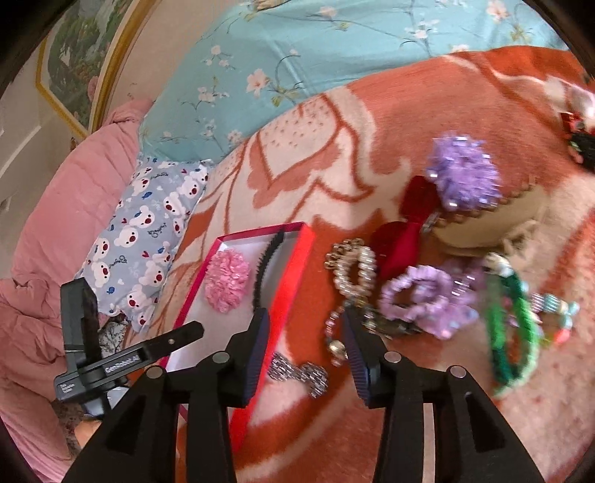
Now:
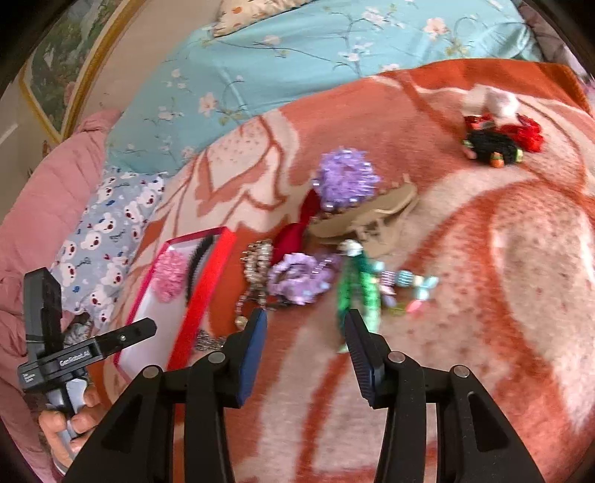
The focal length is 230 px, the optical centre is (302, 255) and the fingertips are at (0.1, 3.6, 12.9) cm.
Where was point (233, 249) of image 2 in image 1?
[312, 250]
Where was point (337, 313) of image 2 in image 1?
[492, 350]
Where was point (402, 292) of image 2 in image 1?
[546, 320]
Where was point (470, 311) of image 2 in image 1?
out of view
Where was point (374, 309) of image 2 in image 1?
[535, 345]
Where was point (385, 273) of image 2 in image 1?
[533, 297]
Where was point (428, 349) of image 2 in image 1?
[570, 384]
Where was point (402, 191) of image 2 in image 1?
[537, 196]
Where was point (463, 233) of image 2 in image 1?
[589, 250]
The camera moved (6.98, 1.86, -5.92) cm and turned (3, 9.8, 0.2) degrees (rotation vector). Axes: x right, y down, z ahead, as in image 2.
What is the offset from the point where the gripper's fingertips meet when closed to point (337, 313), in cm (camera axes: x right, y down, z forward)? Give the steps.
In image 1: (492, 350)
Lens distortion: too large to triangulate
Depth by eye ≈ 18.2 cm
Right of the camera ≈ 2.9 cm
Down from the camera ≈ 4.8 cm
Offset = (right, down, depth) − fingertips = (2.9, 4.8, 18.2) − (0.1, 3.6, 12.9) = (2.8, 1.2, 5.3) cm
Between the fingers? no
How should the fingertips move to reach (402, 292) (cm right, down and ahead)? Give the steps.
In image 1: (546, 320)
Lens distortion: too large to triangulate
Depth by eye ≈ 16.0 cm
Right of the camera ≈ 7.5 cm
Down from the camera ≈ 2.9 cm
Offset = (right, down, depth) − fingertips = (7.5, 2.9, 16.0) − (0.1, 3.6, 12.9) = (7.4, -0.7, 3.1) cm
Between the fingers? no
